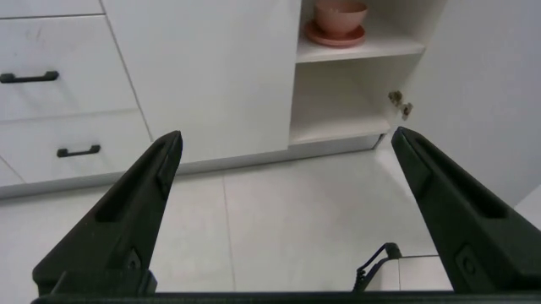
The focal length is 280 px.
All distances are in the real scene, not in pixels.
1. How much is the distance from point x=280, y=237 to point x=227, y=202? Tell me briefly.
As the crow flies, point x=280, y=237 to point x=227, y=202 is 196 mm.
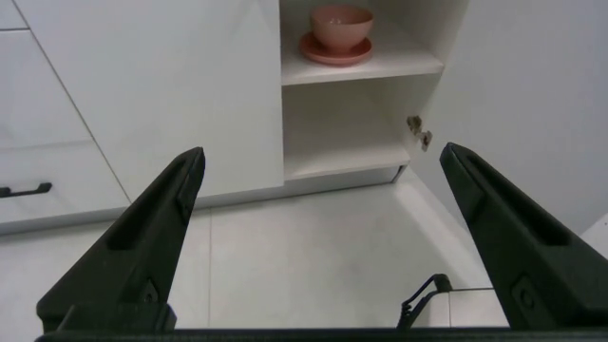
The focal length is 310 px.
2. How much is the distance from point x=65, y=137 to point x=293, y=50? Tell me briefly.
As the crow flies, point x=65, y=137 to point x=293, y=50 is 506 mm.
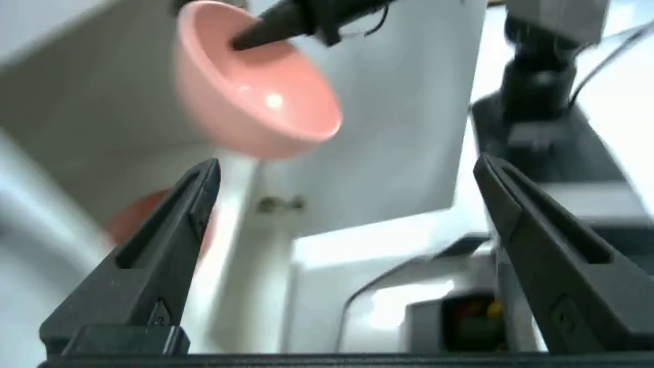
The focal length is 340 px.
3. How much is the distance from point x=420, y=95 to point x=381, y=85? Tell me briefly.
As the crow flies, point x=420, y=95 to point x=381, y=85 is 79 mm.
